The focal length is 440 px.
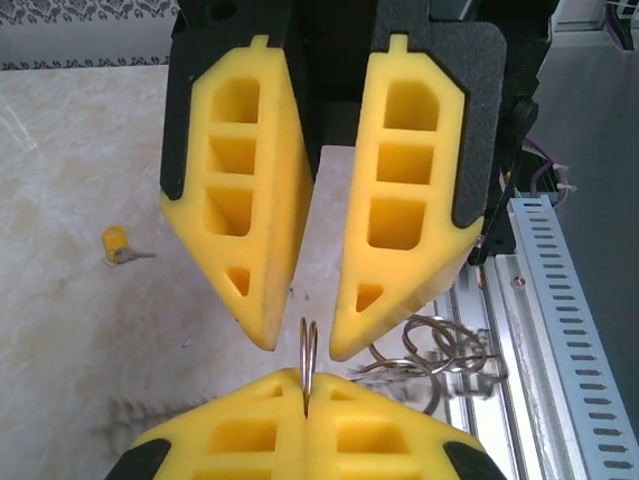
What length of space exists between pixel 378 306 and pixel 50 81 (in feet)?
2.44

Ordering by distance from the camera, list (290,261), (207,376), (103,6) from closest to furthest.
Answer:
(290,261) → (207,376) → (103,6)

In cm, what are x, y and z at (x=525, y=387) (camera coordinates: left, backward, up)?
(-16.0, -34.8, -11.5)

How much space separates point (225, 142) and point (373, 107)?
32mm

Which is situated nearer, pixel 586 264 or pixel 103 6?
pixel 586 264

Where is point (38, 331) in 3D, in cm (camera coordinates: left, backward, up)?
(26.0, -39.6, -8.5)

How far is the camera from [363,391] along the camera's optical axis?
82 millimetres

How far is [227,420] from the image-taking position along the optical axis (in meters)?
0.07

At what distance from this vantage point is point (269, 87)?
0.09m

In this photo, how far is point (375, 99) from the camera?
0.09 meters

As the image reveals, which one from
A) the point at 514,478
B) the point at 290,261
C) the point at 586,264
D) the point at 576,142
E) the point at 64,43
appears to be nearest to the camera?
the point at 290,261

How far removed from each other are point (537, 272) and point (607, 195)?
131 mm

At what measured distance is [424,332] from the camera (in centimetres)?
38.0

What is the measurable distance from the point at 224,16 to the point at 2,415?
397 millimetres

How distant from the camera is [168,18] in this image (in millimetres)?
669

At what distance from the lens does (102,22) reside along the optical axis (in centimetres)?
67.9

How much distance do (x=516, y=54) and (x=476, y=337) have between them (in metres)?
0.30

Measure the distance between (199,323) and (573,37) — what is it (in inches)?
24.99

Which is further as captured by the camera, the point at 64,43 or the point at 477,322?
the point at 64,43

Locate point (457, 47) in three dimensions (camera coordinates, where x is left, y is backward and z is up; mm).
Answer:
(-27, -86, 38)

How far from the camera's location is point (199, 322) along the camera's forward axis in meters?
0.39

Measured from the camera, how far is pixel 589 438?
1.064ft

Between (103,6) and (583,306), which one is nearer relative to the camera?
(583,306)
